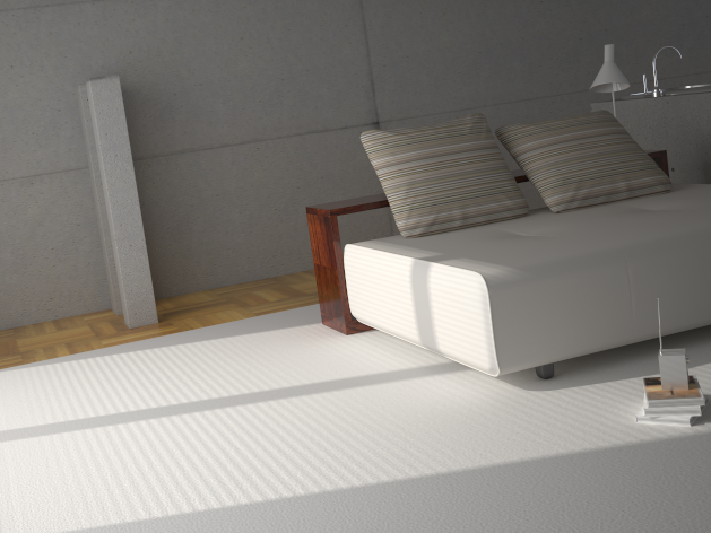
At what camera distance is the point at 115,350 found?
603 centimetres

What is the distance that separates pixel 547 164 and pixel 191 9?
3248mm

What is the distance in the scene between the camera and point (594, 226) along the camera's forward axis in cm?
499

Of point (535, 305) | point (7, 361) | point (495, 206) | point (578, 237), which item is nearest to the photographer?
point (535, 305)

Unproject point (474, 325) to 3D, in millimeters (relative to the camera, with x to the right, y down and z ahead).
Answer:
(491, 245, 4242)

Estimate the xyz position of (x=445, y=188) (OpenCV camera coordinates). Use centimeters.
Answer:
(49, -43, 547)

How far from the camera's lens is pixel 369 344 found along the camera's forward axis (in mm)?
5374

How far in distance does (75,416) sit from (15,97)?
3.27m

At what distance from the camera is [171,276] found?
766 centimetres

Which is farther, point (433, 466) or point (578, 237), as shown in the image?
point (578, 237)

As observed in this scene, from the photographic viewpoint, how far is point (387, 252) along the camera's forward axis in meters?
5.03

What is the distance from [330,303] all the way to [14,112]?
2993 millimetres

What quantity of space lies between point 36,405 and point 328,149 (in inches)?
147

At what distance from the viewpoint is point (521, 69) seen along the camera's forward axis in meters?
8.62

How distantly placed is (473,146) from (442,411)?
79.1 inches

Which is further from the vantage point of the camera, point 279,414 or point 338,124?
point 338,124

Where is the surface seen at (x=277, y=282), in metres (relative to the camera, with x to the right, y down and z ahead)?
(-0.60, 0.13, 7.68)

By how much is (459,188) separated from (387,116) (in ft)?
9.32

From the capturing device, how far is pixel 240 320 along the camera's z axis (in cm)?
646

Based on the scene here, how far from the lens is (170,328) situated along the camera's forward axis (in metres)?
6.50

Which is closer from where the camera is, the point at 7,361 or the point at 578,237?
the point at 578,237

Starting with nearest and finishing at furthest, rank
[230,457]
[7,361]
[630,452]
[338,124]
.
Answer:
[630,452] → [230,457] → [7,361] → [338,124]

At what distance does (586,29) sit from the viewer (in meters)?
8.82
